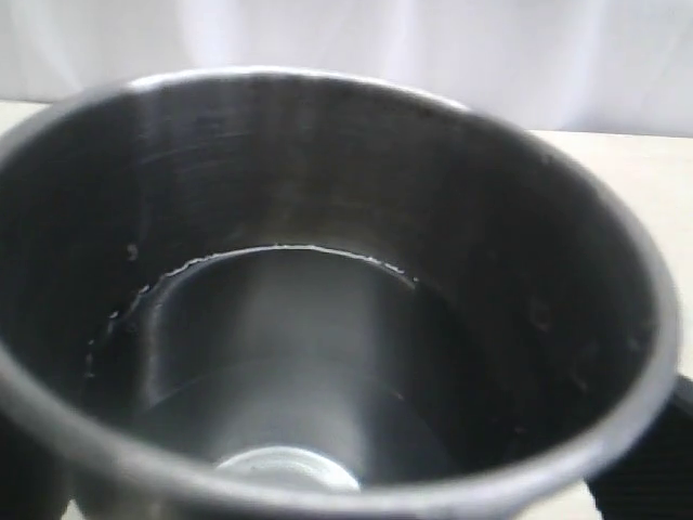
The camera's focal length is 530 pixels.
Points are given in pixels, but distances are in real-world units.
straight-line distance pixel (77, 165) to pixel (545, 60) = 0.433 m
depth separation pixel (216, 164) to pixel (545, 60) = 0.332 m
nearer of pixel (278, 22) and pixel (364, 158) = pixel (364, 158)
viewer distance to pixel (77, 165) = 0.087 m
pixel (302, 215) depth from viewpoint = 0.126 m
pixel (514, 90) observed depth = 0.454 m
